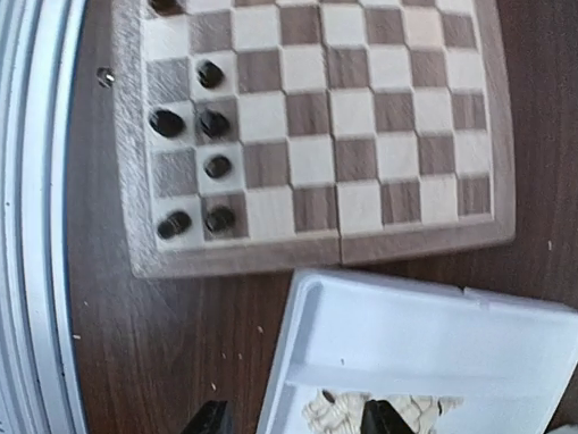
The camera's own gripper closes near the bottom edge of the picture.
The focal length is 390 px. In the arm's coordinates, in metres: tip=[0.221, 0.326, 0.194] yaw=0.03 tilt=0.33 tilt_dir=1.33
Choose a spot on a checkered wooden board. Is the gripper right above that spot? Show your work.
Checkered wooden board: pixel (344, 47)
Where the gripper would land: (271, 267)
Offset right in the picture ≈ 0.051 m
Offset up in the picture ≈ 0.151 m
Picture right, in the arm's axes = (cos(yaw), sin(yaw)) = (cos(0.03), sin(0.03)) = (1.000, 0.030)
Picture up, in the arm's axes = (-sin(yaw), cos(yaw)) = (-0.030, 1.000)
Move = offset right × picture right + offset up × picture up = 0.051 × (1.000, 0.030) + 0.151 × (-0.030, 1.000) = (0.046, 0.153) m
Goal = tip + move = (0.221, 0.326) + (0.046, 0.153) = (0.267, 0.479) m
Length of the move = √(0.046² + 0.153²) = 0.160 m
Lined up (within 0.02 m)? 0.160 ≥ 0.02, so no
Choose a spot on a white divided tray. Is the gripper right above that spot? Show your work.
White divided tray: pixel (374, 334)
Where the gripper would land: (271, 267)
Offset right in the picture ≈ 0.078 m
Offset up in the picture ≈ -0.057 m
Picture right, in the arm's axes = (cos(yaw), sin(yaw)) = (cos(0.03), sin(0.03)) = (1.000, 0.030)
Picture up, in the arm's axes = (-sin(yaw), cos(yaw)) = (-0.030, 1.000)
Move = offset right × picture right + offset up × picture up = 0.078 × (1.000, 0.030) + (-0.057) × (-0.030, 1.000) = (0.080, -0.055) m
Goal = tip + move = (0.221, 0.326) + (0.080, -0.055) = (0.301, 0.271) m
Length of the move = √(0.080² + (-0.055)²) = 0.097 m
Lined up (within 0.02 m)? 0.097 ≥ 0.02, so no
